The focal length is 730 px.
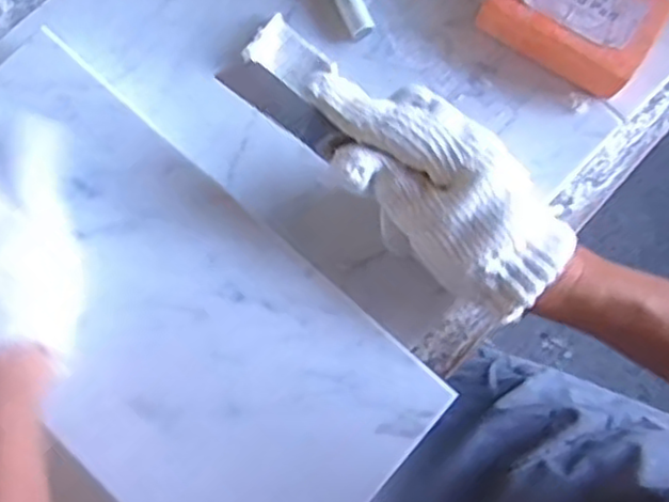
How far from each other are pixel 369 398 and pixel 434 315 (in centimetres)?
7.3

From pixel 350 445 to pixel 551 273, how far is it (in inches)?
5.07

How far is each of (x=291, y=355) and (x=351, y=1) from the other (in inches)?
8.34

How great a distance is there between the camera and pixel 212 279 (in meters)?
0.382

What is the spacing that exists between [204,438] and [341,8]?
0.851ft

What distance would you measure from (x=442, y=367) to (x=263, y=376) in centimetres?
10.8

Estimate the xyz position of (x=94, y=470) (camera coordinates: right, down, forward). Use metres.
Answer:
(-0.118, 0.107, 0.355)

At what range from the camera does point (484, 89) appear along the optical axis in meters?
0.446

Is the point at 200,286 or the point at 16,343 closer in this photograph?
the point at 16,343

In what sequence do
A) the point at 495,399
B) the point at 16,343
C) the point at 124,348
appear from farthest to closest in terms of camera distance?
the point at 495,399, the point at 124,348, the point at 16,343

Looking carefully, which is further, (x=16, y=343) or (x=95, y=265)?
(x=95, y=265)

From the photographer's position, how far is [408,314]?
0.424 metres

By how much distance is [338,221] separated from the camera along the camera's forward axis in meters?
0.411

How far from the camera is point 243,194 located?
1.300 ft

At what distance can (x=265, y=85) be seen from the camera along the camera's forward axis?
1.103 feet

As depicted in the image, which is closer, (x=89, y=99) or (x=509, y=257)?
(x=509, y=257)

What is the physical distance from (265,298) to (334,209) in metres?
0.067

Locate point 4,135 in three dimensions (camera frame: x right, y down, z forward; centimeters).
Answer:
(-17.1, -6.0, 36.5)

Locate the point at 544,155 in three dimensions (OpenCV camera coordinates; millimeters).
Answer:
(124, -57, 447)

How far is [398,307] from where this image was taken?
0.424 m

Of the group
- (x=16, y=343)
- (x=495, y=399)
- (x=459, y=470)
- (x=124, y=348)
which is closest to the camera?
(x=16, y=343)

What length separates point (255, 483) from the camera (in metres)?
0.365

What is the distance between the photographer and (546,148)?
447mm
